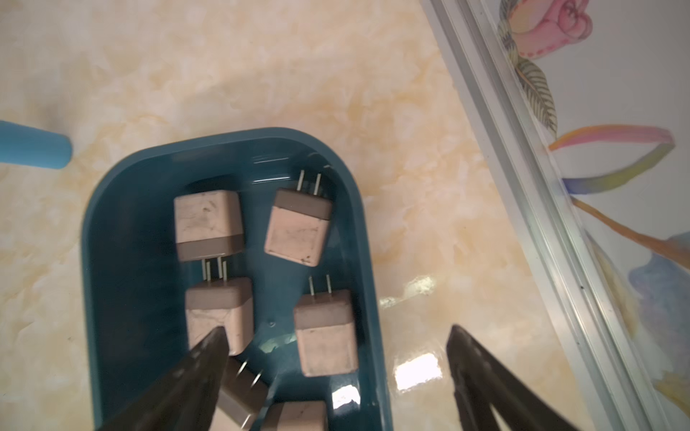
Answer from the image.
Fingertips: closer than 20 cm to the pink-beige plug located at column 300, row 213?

yes

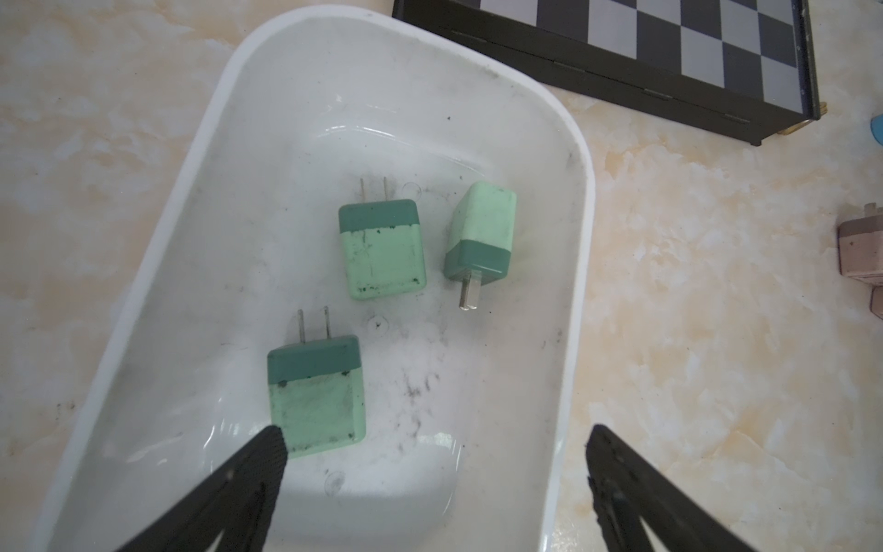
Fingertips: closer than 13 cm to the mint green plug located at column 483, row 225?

yes

